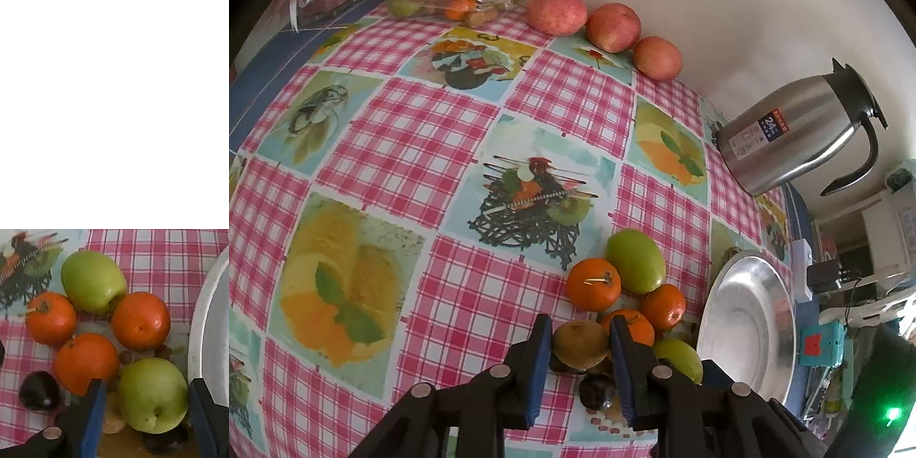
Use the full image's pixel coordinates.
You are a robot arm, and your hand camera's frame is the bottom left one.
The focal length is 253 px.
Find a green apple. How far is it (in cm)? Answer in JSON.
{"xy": [153, 394], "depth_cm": 11.2}
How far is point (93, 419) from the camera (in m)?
0.091
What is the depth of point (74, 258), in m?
0.161
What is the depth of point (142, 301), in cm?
15.0
